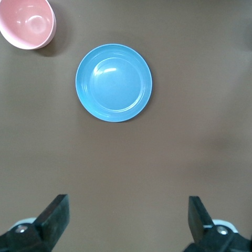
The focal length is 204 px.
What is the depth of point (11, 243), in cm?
9.5
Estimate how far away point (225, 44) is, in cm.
52.4
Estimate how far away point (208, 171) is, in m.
0.583
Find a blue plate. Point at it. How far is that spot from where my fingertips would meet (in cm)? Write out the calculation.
Where the fingertips would meet: pixel (130, 200), depth ≈ 16.4 cm
Blue plate: pixel (114, 83), depth ≈ 54.2 cm
Forward = object depth − fingertip depth = 54.2 − 16.4 = 37.8 cm
Right of the fingertips ≈ -6.9 cm
Down from the fingertips ≈ -17.6 cm
Straight-line distance = √(forward² + right² + down²) = √(37.8² + (-6.9)² + (-17.6)²) = 42.3 cm
